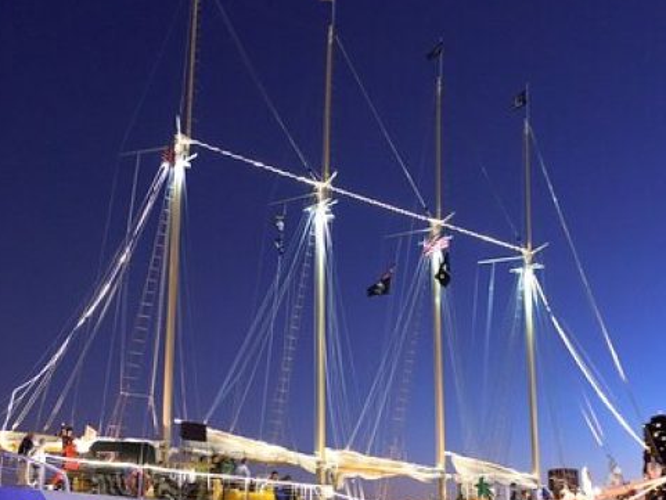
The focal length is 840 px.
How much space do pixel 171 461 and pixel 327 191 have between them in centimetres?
1543

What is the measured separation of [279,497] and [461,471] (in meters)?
14.3

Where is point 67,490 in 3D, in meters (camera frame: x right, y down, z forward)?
(-7.93, 7.22, 24.91)

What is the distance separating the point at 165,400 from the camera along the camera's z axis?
29697 millimetres

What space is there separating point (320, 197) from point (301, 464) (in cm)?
1230

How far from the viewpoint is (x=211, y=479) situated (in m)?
28.3

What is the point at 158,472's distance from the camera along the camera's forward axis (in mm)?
27781

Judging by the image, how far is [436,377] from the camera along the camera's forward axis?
4171cm

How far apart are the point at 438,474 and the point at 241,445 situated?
1143 cm

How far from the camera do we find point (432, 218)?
150 ft

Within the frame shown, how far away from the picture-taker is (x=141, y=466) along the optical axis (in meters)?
25.4

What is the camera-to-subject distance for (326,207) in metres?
39.1

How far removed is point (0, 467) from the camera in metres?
27.4

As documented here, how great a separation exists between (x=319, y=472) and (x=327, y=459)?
1469 millimetres

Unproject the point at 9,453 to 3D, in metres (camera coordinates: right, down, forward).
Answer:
(-10.52, 6.65, 27.28)

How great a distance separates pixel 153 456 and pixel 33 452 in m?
3.82

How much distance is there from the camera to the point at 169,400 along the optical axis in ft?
97.9

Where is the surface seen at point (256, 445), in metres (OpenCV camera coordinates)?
(-3.00, 7.72, 32.70)
